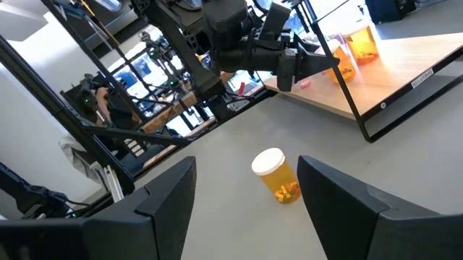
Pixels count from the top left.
From the image, the width of the white cap located at (269,159) is estimated at 45 mm.
The distance from the camera to the white cap located at (269,159) is 312 mm.
